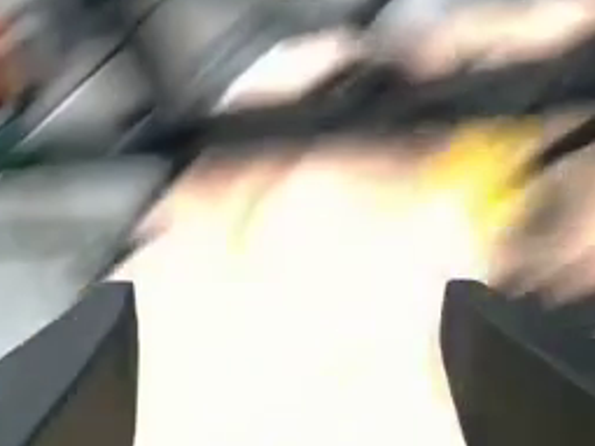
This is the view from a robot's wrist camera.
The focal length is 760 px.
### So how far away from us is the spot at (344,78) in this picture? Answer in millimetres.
548 mm

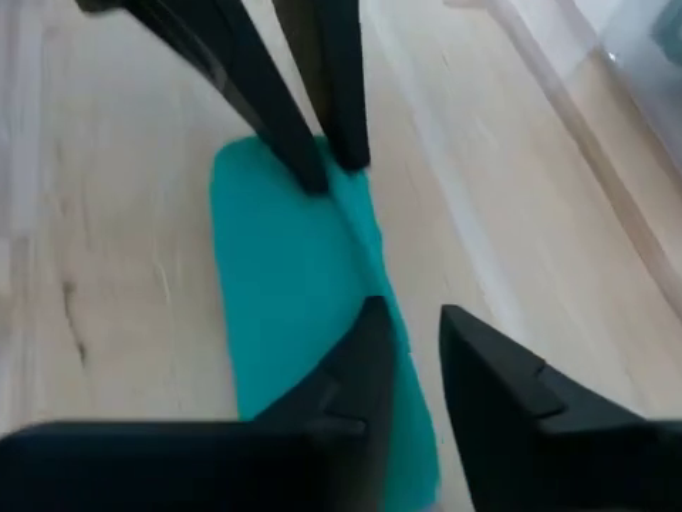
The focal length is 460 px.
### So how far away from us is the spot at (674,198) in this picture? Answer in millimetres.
171 mm

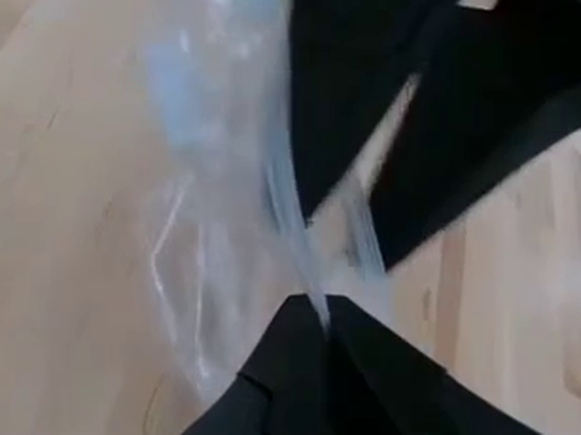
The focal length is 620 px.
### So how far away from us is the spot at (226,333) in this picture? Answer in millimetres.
232 mm

